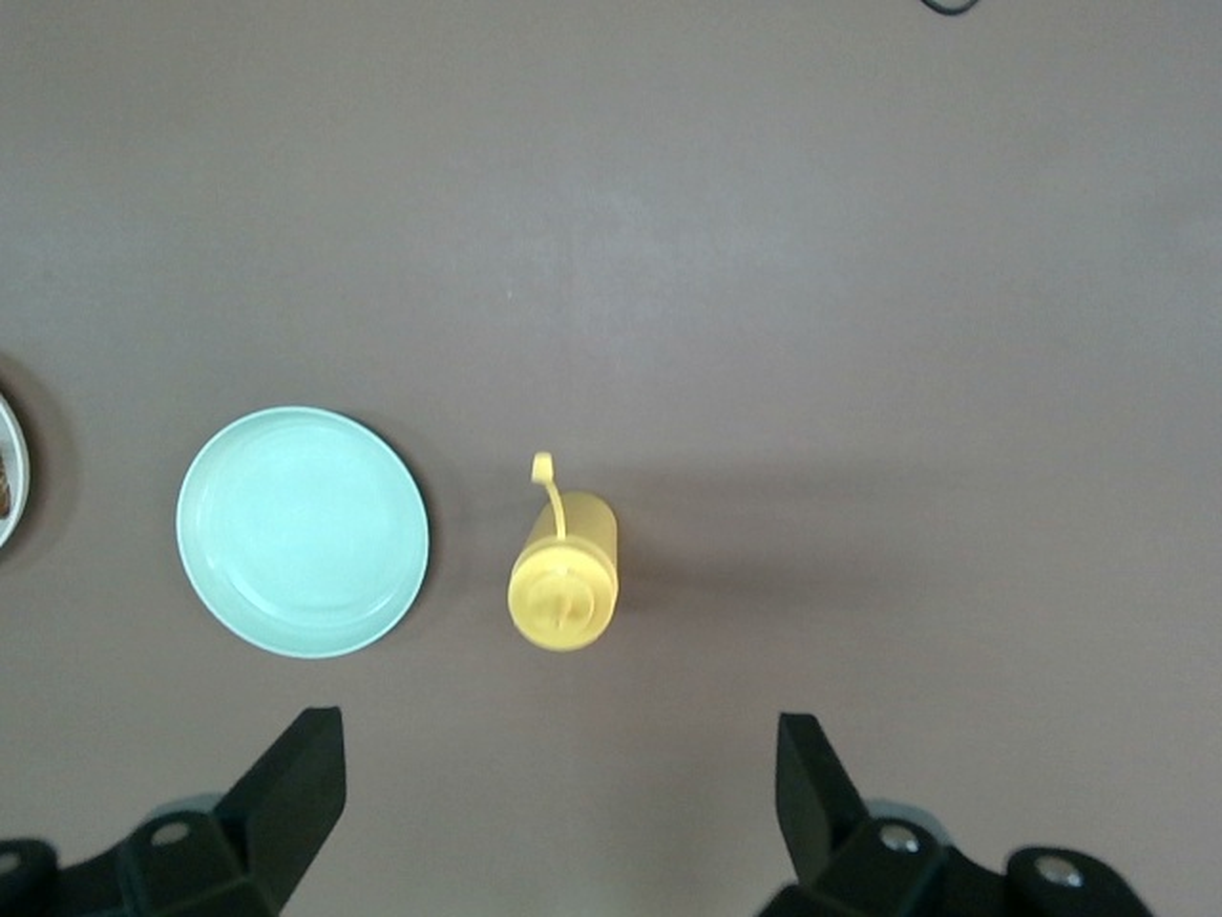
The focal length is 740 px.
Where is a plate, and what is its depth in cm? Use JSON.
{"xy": [302, 524], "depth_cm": 58.3}
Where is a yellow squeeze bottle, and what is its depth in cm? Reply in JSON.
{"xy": [562, 581], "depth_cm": 41.2}
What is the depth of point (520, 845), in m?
0.626
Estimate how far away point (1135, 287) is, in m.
0.540
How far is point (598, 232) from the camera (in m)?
0.550
